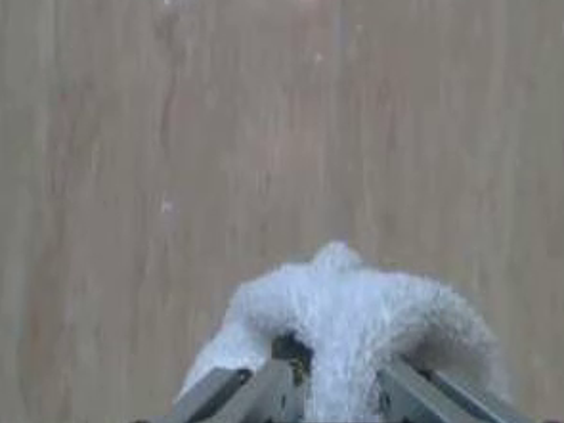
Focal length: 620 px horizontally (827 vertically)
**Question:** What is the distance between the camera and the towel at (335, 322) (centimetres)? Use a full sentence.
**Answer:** The towel at (335, 322) has a depth from the camera of 18.3 cm.

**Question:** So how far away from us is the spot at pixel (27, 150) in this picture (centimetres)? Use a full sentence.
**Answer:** Measured from the camera, the spot at pixel (27, 150) is 33.3 cm away.

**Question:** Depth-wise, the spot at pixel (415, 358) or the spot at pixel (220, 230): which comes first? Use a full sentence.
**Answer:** The spot at pixel (415, 358) and the spot at pixel (220, 230) differ in depth, and the closer of them is the spot at pixel (415, 358).

